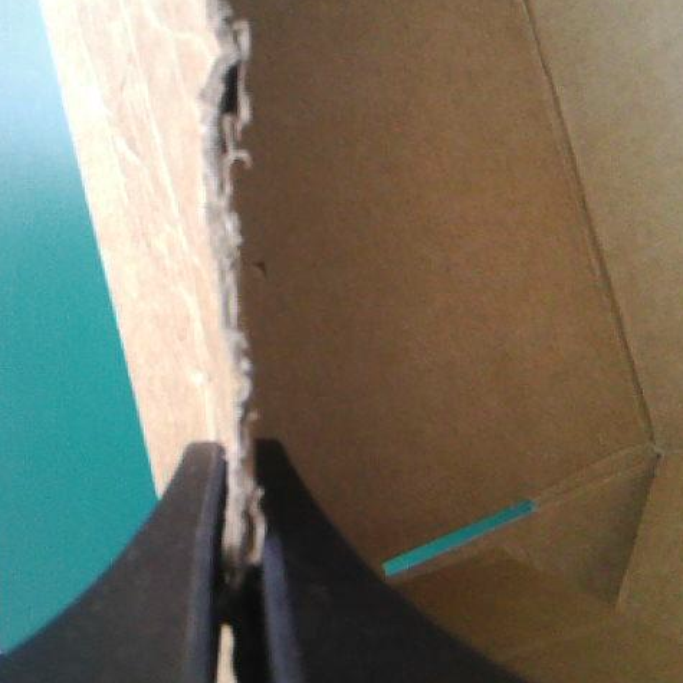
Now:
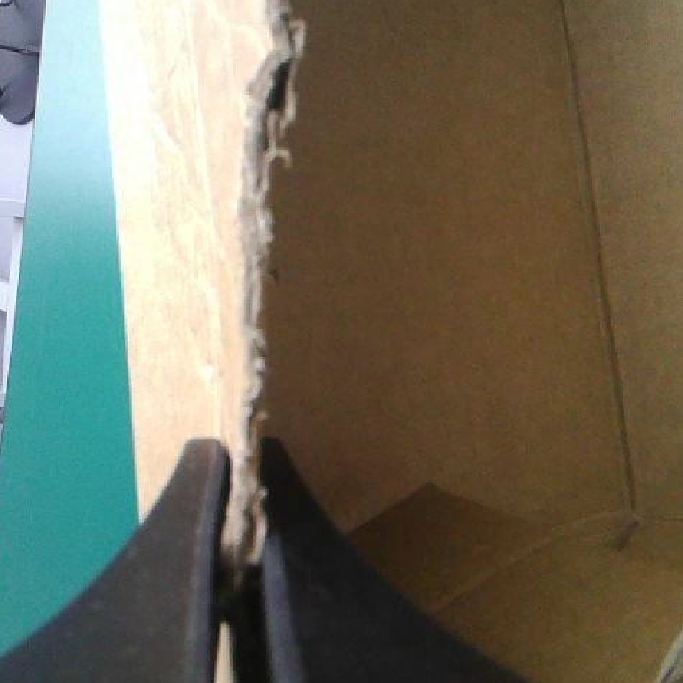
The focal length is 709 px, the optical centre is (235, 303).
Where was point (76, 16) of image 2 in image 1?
out of view
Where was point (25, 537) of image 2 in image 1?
[20, 531]
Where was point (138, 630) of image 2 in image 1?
on the gripper
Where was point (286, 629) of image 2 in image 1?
on the gripper
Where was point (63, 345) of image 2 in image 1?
[36, 331]
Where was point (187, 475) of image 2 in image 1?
on the gripper
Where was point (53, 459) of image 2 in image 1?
[41, 450]
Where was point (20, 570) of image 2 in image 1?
[20, 565]
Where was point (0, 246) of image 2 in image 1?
out of view
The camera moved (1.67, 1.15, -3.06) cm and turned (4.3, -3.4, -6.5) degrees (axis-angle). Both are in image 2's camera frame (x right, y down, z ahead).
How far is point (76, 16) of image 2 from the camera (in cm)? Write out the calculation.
In image 1: out of view, so can't triangulate
Depth ≈ 52.0 cm
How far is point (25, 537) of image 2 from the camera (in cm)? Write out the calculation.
In image 1: (20, 531)
Lens distortion: small
Corrected for the turn = (20, 531) rotated by (-4.3, 3.4, 6.5) degrees = (33, 563)
Parallax in y = 563 - 537 = 26 px
Pixels from centre = 563 - 303 = 260 px
Depth = (focal length × move down - pixels from centre × move ahead) / parallax = (709 × 1.15 - 260 × (-3.06)) / 26 = (815.35 - (-795.6)) / 26 = 1610.95 / 26 = 62.0 cm
